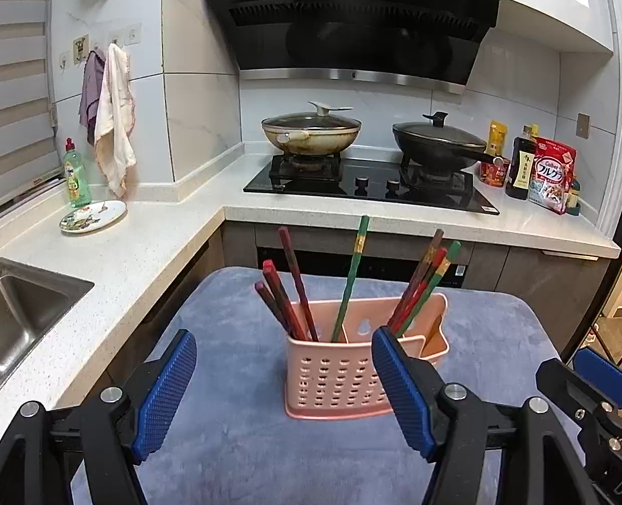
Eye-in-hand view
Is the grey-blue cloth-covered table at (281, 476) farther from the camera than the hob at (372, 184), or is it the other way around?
The hob.

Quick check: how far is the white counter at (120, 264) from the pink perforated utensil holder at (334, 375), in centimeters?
45.8cm.

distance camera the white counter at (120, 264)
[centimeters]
51.8cm.

